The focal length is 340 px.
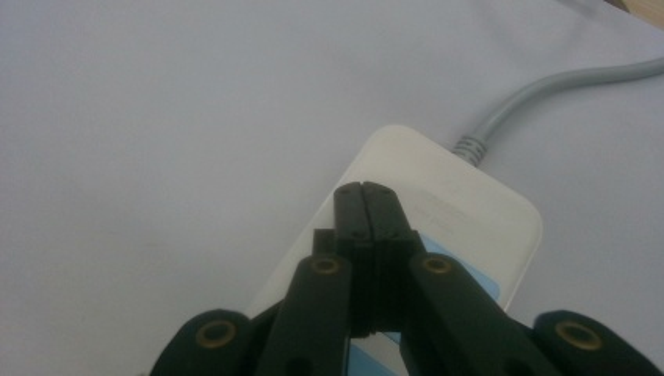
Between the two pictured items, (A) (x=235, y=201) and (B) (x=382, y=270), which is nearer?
(B) (x=382, y=270)

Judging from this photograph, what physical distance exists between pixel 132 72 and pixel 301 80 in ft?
0.272

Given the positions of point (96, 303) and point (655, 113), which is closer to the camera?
point (96, 303)

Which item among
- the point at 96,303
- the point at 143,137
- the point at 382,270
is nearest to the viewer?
the point at 382,270

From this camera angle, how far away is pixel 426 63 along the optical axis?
0.172 metres

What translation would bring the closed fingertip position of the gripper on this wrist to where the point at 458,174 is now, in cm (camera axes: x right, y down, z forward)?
(3.8, -1.3, 1.2)

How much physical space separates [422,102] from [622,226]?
0.105m

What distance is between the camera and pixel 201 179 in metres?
0.151

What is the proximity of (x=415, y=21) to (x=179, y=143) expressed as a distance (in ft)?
0.444

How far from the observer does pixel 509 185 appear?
15.3cm

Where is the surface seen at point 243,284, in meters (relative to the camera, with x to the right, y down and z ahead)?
(-0.036, 0.039, 0.139)

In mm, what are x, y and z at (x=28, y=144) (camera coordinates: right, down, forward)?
(-137, -20, 153)

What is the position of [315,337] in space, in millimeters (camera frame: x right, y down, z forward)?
(-2, 23, 53)

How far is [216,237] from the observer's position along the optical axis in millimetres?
144

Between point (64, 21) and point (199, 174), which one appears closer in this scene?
point (199, 174)

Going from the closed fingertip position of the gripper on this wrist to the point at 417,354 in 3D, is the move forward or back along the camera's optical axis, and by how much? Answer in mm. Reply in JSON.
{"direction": "back", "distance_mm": 43}

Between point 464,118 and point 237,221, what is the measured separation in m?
0.117

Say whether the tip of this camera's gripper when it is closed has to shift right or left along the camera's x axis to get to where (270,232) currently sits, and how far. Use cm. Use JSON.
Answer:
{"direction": "left", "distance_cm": 3.5}

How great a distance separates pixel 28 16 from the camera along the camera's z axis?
172 mm

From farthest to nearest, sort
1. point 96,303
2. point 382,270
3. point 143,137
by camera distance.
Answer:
point 143,137, point 96,303, point 382,270

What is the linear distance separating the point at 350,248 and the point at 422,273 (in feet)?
0.057

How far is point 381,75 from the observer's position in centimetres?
16.9

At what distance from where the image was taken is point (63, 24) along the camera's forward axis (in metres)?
0.172

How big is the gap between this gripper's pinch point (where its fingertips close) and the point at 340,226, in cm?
3.0

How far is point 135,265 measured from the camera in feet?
0.459

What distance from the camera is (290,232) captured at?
0.479 ft

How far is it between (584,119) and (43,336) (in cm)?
25.5
